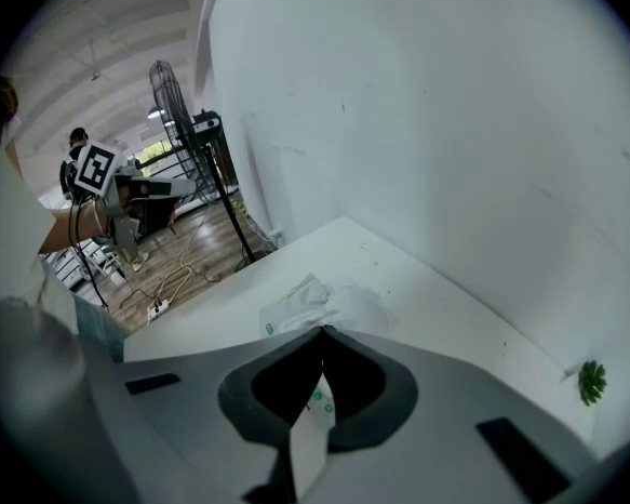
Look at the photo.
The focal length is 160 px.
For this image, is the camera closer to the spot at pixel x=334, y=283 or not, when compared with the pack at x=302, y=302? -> no
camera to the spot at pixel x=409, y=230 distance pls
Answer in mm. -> I'd say 276 millimetres.
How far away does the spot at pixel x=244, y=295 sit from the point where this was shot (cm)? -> I'd estimate 27 centimetres.
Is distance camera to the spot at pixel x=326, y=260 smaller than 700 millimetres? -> yes
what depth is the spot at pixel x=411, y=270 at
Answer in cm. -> It's 27 centimetres away.
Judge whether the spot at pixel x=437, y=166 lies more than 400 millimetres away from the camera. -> no
